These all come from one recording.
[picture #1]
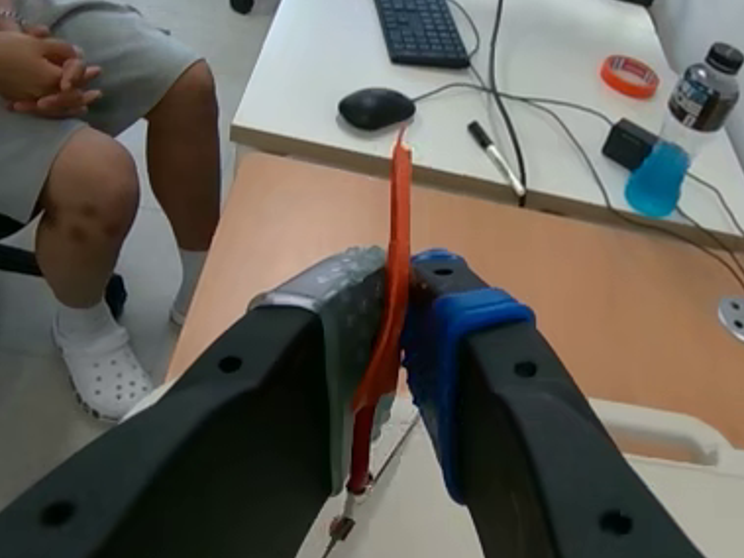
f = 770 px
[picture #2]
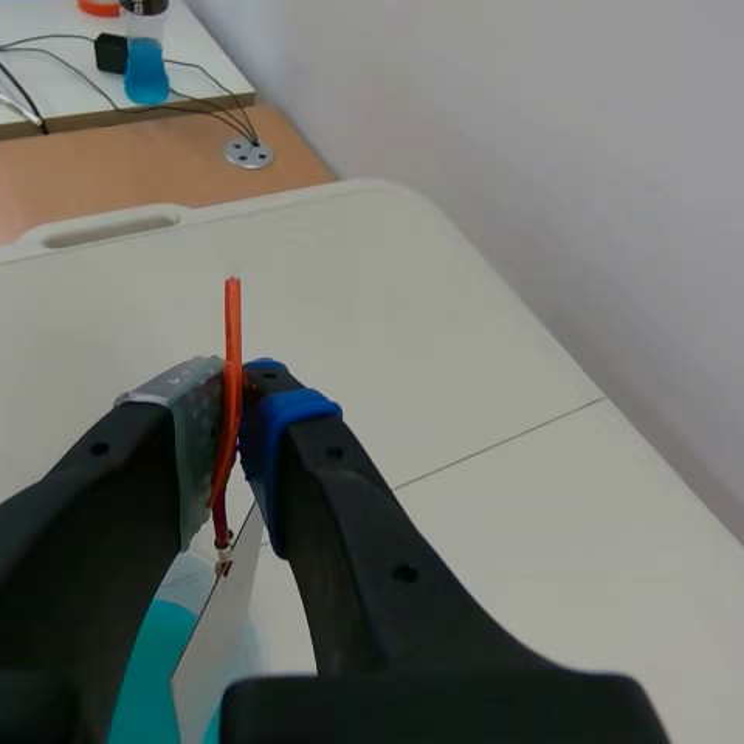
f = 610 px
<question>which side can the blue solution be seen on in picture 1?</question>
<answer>Right</answer>
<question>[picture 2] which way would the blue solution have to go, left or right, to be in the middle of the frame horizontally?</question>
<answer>Right</answer>
